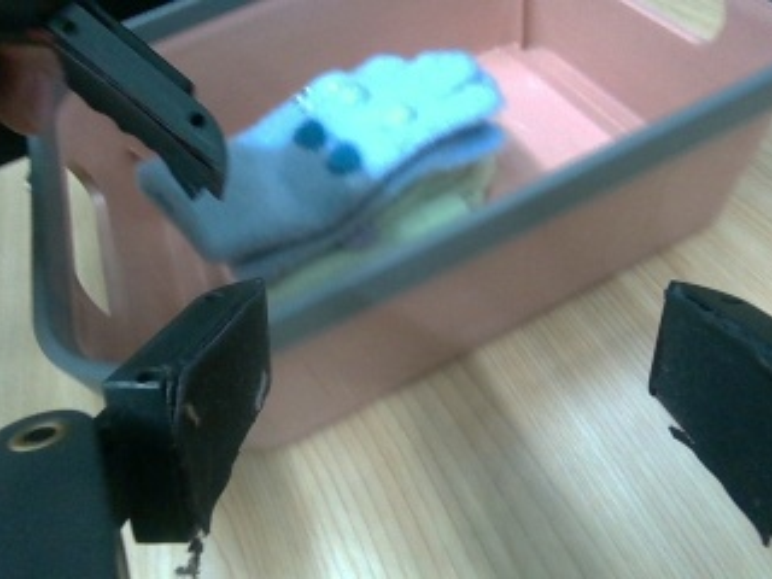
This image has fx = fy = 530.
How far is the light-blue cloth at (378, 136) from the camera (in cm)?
19.4
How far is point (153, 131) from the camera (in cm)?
11.4
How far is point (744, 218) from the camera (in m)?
0.23
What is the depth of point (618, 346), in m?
0.21
